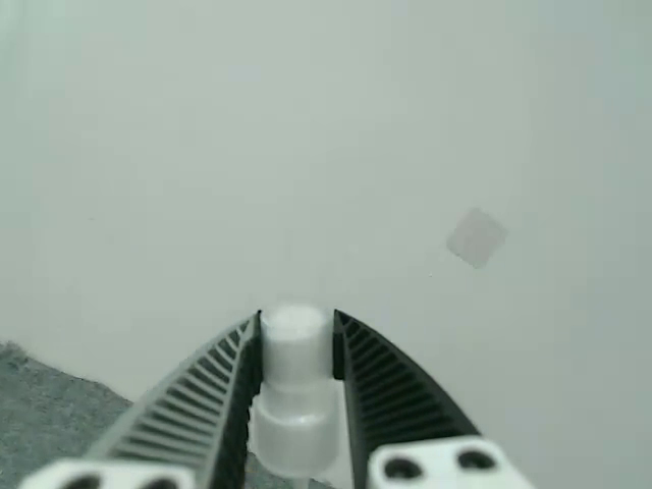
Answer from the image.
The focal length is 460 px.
<question>Which sits closer to the camera, point x=525, y=446 or point x=124, y=149, in this frame?</question>
<answer>Point x=124, y=149</answer>
<question>Need depth of point x=477, y=132 from the camera. In centimetres, please.</question>
<answer>42 cm</answer>
<question>Estimate the distance between the camera and point x=465, y=191. In centimetres, please.</question>
<answer>44 cm</answer>
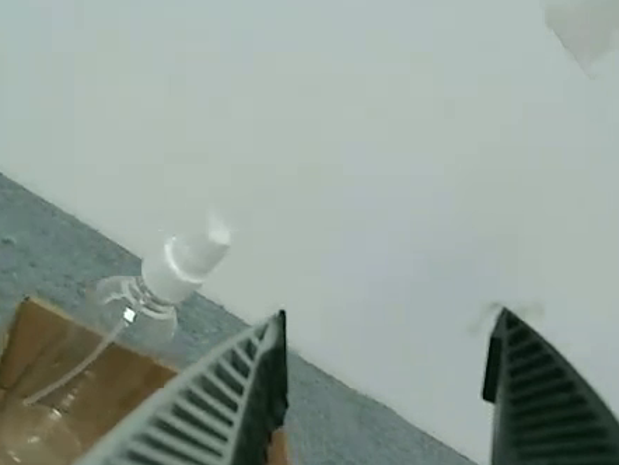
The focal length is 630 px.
<question>Which sits closer to the camera, point x=524, y=422 or point x=401, y=320, in this frame?</question>
<answer>Point x=524, y=422</answer>
<question>Need depth of point x=300, y=202 from the camera. In centimetres, please.</question>
<answer>55 cm</answer>
<question>Estimate the distance between the camera and point x=348, y=434. In centimetres, please.</question>
<answer>58 cm</answer>
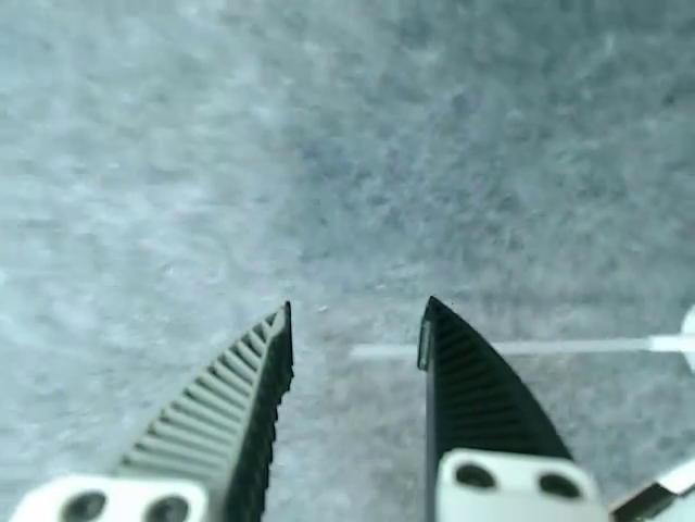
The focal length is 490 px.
<question>Which sits closer to the camera, point x=557, y=398 or point x=20, y=197, in this frame?</question>
<answer>Point x=20, y=197</answer>
<question>Need depth of point x=181, y=440 from the camera. In centimetres, please.</question>
<answer>9 cm</answer>
<question>Estimate the distance between the camera and point x=34, y=350. In centimetres, please.</question>
<answer>17 cm</answer>
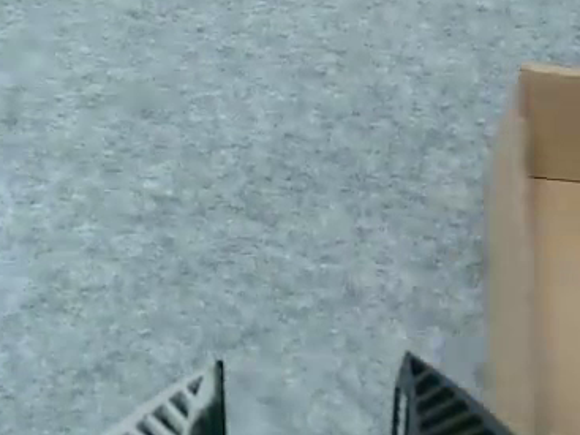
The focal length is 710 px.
<question>Which sits closer to the camera, point x=577, y=225 or point x=427, y=0, in this frame?</question>
<answer>Point x=577, y=225</answer>
<question>Need depth of point x=242, y=306 from the camera. In centimetres, please.</question>
<answer>25 cm</answer>
<question>Estimate the distance between the camera and point x=214, y=149. In centimetres, please.</question>
<answer>32 cm</answer>
